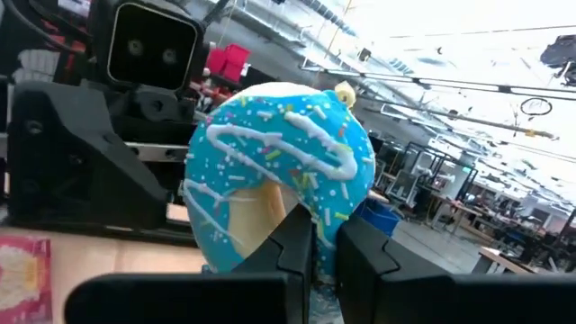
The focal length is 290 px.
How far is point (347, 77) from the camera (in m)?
5.141
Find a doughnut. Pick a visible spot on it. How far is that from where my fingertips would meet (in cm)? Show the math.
Where the fingertips would meet: at (317, 212), depth ≈ 10.9 cm
Doughnut: at (283, 136), depth ≈ 9.1 cm
Ahead = object depth - fingertip depth = 9.1 - 10.9 = -1.8 cm
Right of the fingertips ≈ -1.3 cm
Down from the fingertips ≈ -2.7 cm
Straight-line distance = √(ahead² + right² + down²) = √((-1.8)² + (-1.3)² + (-2.7)²) = 3.5 cm
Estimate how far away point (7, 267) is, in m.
0.349
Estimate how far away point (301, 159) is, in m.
0.089
